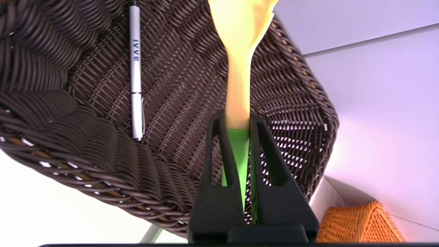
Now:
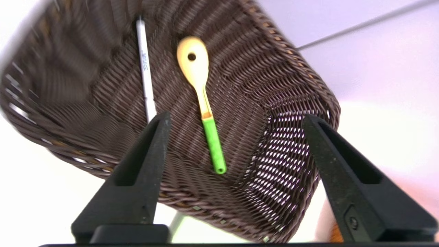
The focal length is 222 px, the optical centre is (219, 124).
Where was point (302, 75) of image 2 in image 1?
[304, 84]
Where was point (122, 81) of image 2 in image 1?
[107, 70]
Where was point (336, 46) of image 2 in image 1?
[345, 58]
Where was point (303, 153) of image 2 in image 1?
[297, 164]
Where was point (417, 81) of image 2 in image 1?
[425, 103]
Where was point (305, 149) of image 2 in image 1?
[299, 161]
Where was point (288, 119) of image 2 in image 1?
[283, 128]
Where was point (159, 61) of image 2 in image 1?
[150, 53]
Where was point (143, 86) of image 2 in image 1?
[131, 78]
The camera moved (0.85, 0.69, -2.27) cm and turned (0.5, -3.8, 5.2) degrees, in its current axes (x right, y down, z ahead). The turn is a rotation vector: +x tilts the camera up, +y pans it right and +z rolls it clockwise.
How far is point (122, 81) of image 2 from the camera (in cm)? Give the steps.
In image 1: (107, 70)
Lens distortion: small
Without the rotation = (107, 70) rotated by (-0.5, 3.8, -5.2) degrees = (121, 83)
Shift in y = 83 - 81 = 2 px, too small to triangulate
Estimated depth ≈ 24.7 cm
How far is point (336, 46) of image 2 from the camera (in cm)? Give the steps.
In image 1: (345, 58)
Lens distortion: small
Without the rotation = (345, 58) rotated by (-0.5, 3.8, -5.2) degrees = (358, 45)
Shift in x = 358 - 336 = 22 px
Pixels from centre = 358 - 219 = 139 px
Depth = (focal length * move right - pixels from centre * move ahead) / shift = (222 * 0.85 - 139 * (-2.27)) / 22 = (188.7 - (-315.53)) / 22 = 504.23 / 22 = 22.9 cm
